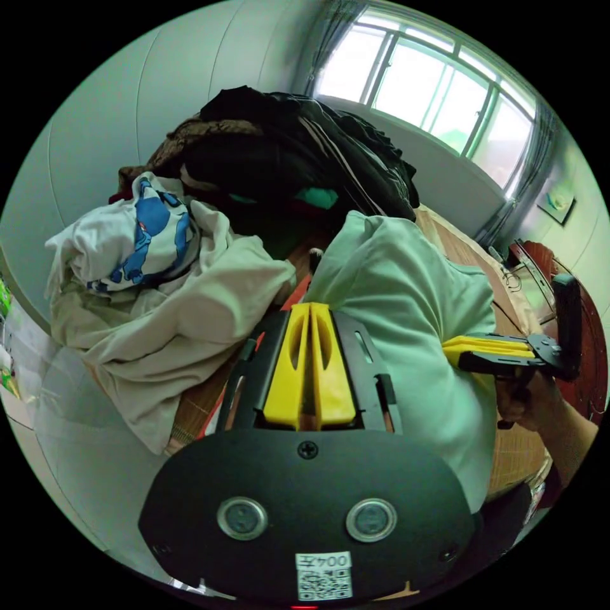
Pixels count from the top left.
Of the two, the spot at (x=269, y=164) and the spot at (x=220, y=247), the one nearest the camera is the spot at (x=220, y=247).
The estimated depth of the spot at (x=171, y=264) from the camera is 25.2 cm.
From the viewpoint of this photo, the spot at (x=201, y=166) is 31.2 cm away.
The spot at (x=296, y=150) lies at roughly 36.0 cm from the camera.
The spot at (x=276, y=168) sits 33.6 cm from the camera.
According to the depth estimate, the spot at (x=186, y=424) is 19.1 cm from the camera.
